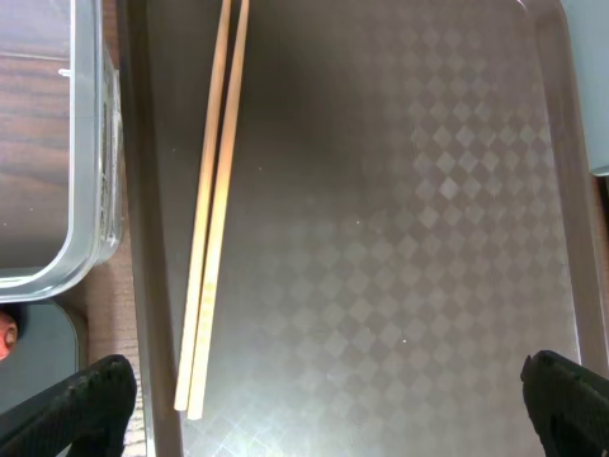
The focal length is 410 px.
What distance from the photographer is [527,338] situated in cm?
27.5

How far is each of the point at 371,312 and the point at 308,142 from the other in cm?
11.1

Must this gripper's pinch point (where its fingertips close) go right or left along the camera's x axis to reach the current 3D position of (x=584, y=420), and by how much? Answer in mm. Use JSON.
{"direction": "right", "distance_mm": 46}

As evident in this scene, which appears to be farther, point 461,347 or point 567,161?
point 567,161

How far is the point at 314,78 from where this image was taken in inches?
10.10

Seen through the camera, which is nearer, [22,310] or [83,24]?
[83,24]

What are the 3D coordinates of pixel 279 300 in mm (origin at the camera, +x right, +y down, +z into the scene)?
(-14, 41, 240)

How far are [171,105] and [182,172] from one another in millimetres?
38

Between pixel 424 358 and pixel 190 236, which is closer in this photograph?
pixel 190 236

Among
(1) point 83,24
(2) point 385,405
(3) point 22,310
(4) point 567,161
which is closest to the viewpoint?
(1) point 83,24

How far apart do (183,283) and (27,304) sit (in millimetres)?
74

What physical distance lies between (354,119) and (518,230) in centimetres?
13.9

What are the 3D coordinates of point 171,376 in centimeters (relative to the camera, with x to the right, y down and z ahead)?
(-7.0, 7.9, 22.4)

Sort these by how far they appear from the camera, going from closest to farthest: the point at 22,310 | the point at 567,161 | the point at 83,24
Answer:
1. the point at 83,24
2. the point at 22,310
3. the point at 567,161

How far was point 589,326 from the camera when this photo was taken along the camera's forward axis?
0.281 m

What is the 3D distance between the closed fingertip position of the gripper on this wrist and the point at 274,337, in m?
0.147

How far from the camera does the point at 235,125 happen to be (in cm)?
24.2

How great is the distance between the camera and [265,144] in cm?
24.6

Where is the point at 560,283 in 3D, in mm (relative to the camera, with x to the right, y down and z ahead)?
(184, 40, 284)

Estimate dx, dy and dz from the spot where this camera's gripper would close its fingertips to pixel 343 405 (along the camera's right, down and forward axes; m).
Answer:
(0.018, 0.071, 0.148)

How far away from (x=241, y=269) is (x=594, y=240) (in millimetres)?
252

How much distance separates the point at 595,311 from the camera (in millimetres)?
280

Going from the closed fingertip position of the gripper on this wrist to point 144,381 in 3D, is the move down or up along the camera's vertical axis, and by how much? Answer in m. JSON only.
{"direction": "down", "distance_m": 0.046}

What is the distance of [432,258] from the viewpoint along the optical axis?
0.264 metres

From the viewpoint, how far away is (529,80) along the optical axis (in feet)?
0.960

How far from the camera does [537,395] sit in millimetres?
88

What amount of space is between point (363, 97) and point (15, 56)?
19.4cm
